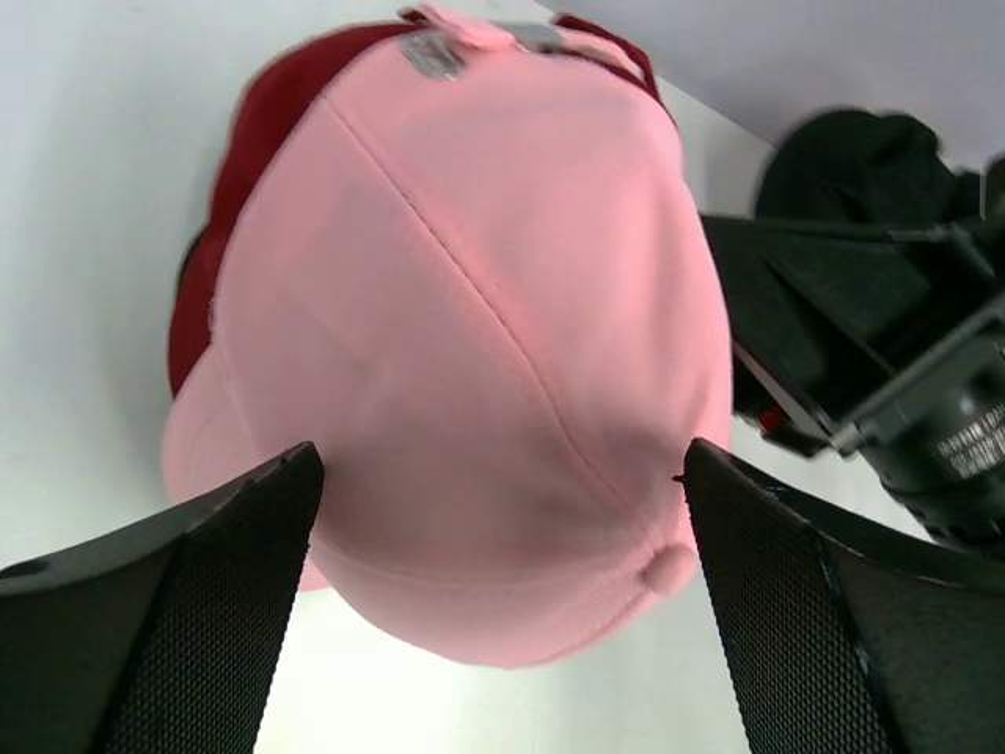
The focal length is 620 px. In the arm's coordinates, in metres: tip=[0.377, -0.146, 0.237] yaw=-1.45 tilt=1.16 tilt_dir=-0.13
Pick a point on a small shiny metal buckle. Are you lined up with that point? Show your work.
Small shiny metal buckle: pixel (431, 52)
Where the gripper would land if lowered straight down: (500, 454)
Gap right in the image ≈ -0.022 m
Gap up in the image ≈ 0.102 m
Image right, in the arm's axes = (cos(yaw), sin(yaw)) = (cos(-1.45), sin(-1.45)) = (0.121, -0.993)
Image up, in the arm's axes = (-sin(yaw), cos(yaw)) = (0.993, 0.121)
Move = gap right × image right + gap up × image up = -0.022 × (0.121, -0.993) + 0.102 × (0.993, 0.121) = (0.099, 0.034) m
Target = tip + move = (0.377, -0.146) + (0.099, 0.034) = (0.476, -0.112) m
Distance to move = √(0.099² + 0.034²) = 0.105 m
Lined up (within 0.02 m)? 0.105 ≥ 0.02, so no
